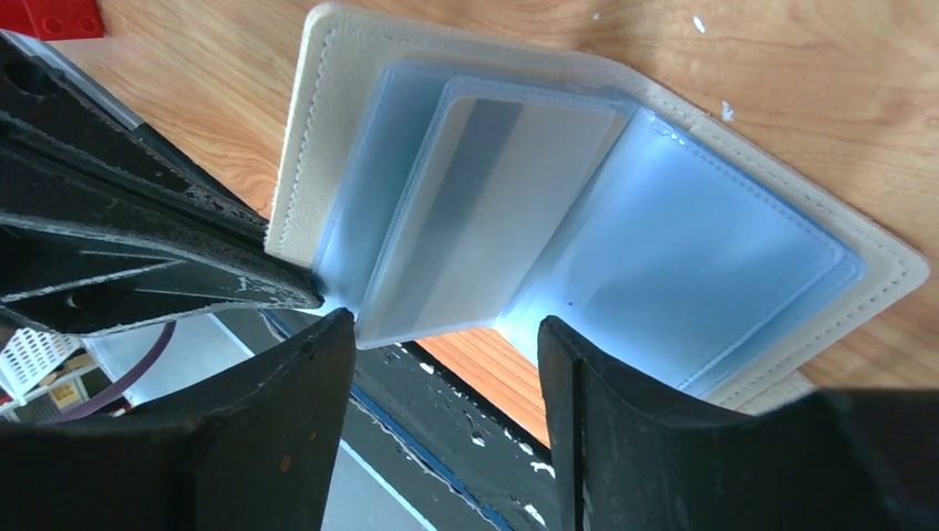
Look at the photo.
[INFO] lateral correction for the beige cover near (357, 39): Left
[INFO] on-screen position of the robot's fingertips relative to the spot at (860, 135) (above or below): Below
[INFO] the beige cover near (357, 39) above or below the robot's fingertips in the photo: Above
